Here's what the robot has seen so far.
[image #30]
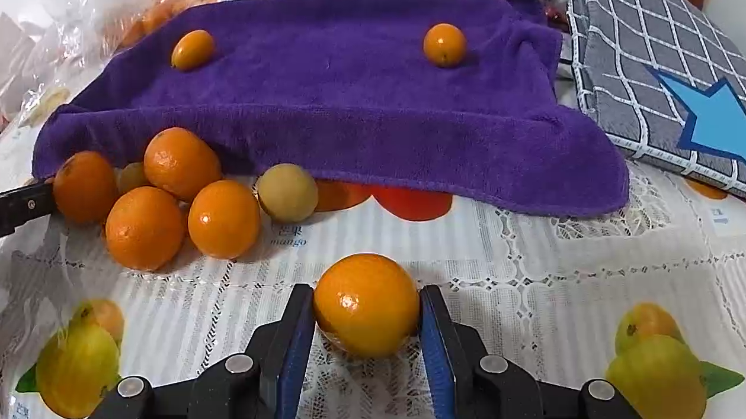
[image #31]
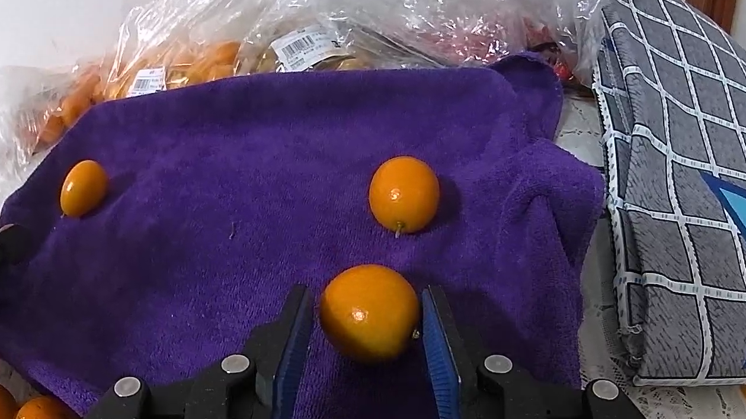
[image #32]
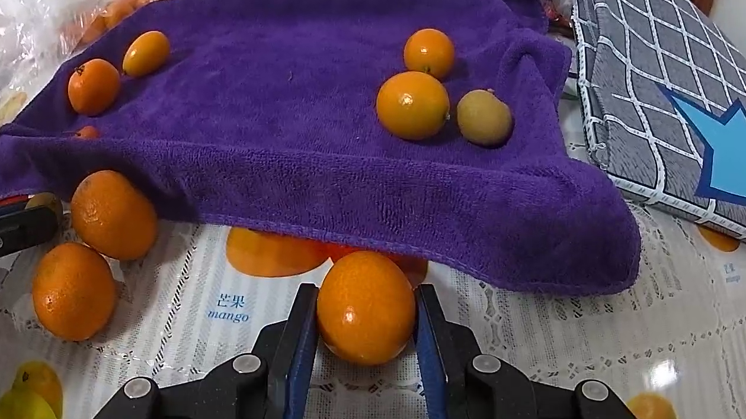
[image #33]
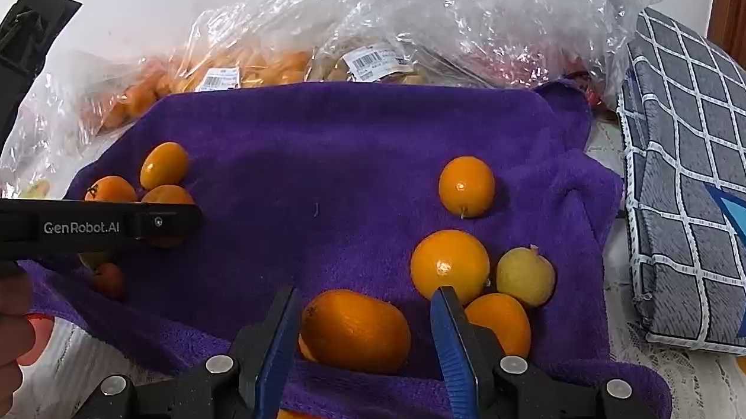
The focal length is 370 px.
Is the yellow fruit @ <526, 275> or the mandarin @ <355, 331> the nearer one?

mandarin

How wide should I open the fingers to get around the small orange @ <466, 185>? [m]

0.031

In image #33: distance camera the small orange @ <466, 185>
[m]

0.185

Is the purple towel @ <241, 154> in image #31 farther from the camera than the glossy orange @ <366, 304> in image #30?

Yes

